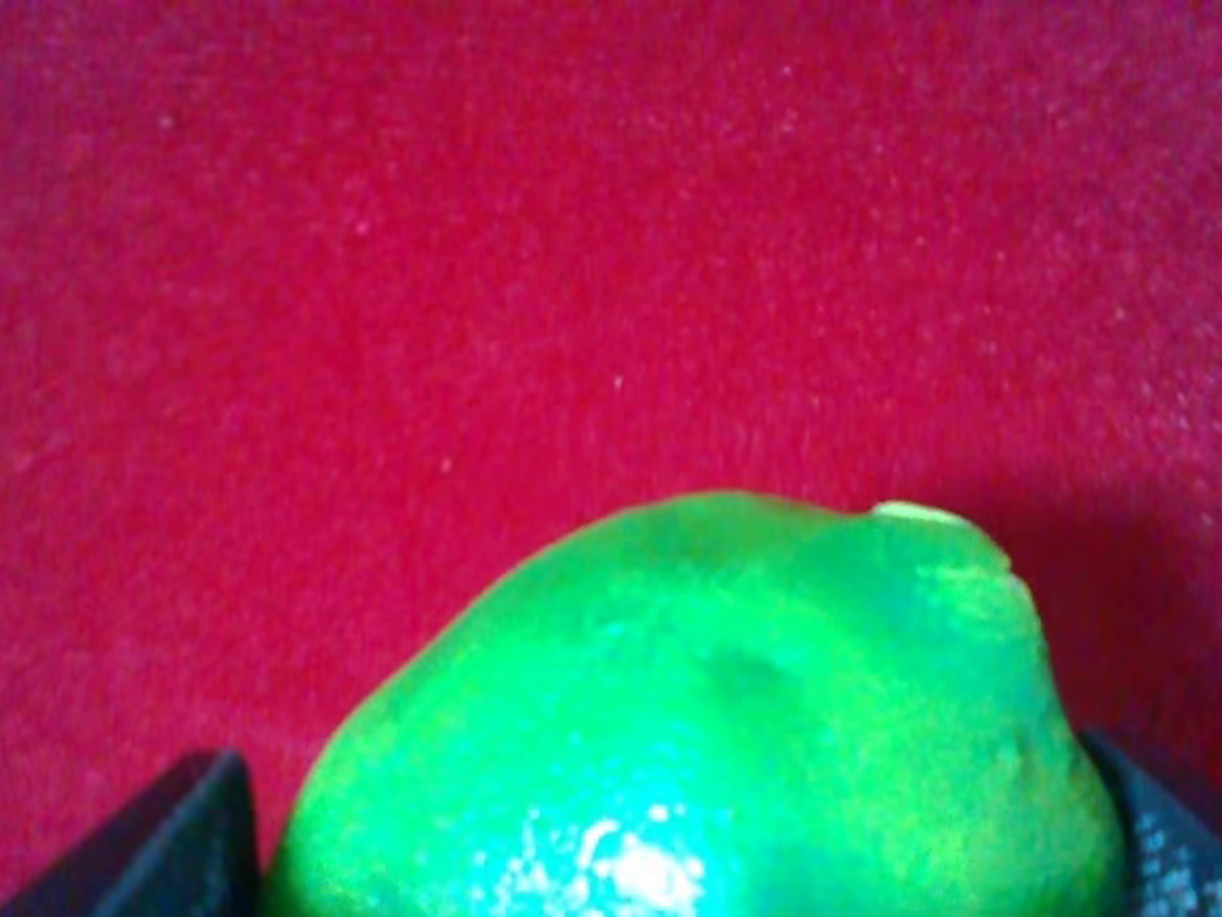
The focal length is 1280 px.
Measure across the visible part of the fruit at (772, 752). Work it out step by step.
True size ~ 5.8 cm
Edges: (323, 752), (1086, 752)
Size in the image = 1086 - 323 = 763 px
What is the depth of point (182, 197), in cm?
18.6
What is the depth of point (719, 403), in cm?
18.8
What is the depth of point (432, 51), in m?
0.182
